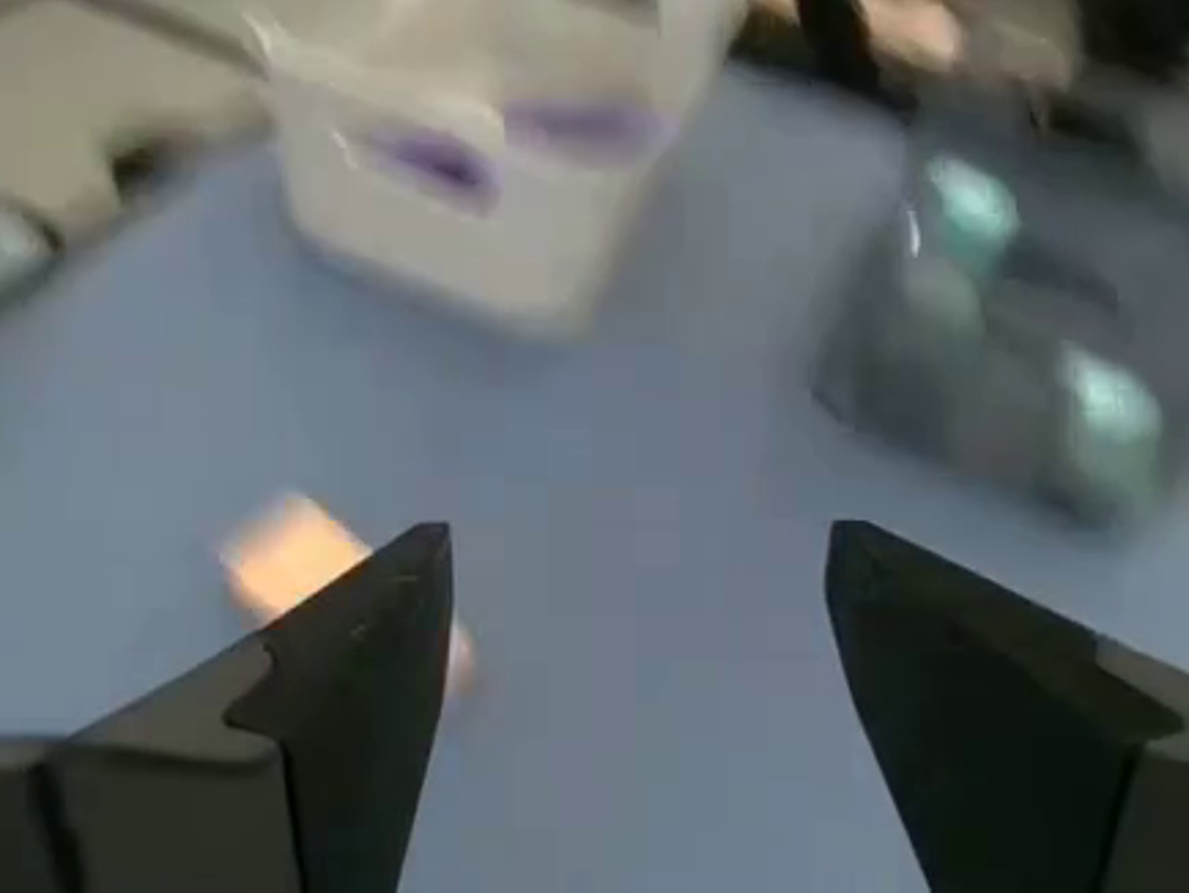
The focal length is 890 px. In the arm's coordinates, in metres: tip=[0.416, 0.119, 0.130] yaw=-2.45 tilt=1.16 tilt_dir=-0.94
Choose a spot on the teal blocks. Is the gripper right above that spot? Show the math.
Teal blocks: at (1108, 423)
Where the gripper would land: (525, 890)
Gap right in the picture ≈ 0.181 m
Gap up in the picture ≈ 0.132 m
Picture right, in the arm's axes = (cos(yaw), sin(yaw)) = (cos(-2.45), sin(-2.45)) = (-0.770, -0.638)
Picture up, in the arm's axes = (-sin(yaw), cos(yaw)) = (0.638, -0.770)
Move = gap right · picture right + gap up · picture up = 0.181 · (-0.770, -0.638) + 0.132 · (0.638, -0.770) = (-0.055, -0.217) m
Goal = tip + move = (0.416, 0.119) + (-0.055, -0.217) = (0.361, -0.098) m
Length of the move = √((-0.055)² + (-0.217)²) = 0.224 m
Lined up (within 0.02 m)? 0.224 ≥ 0.02, so no
